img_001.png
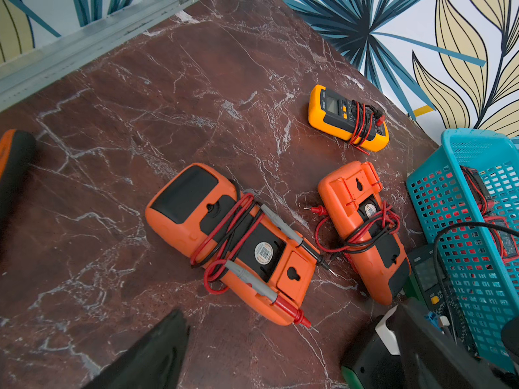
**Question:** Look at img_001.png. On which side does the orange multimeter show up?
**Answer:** right

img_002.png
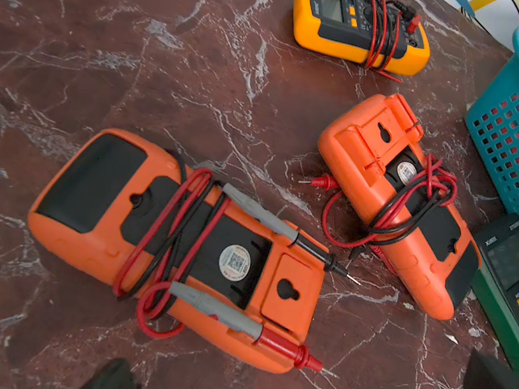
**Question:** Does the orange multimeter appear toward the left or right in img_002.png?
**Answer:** left

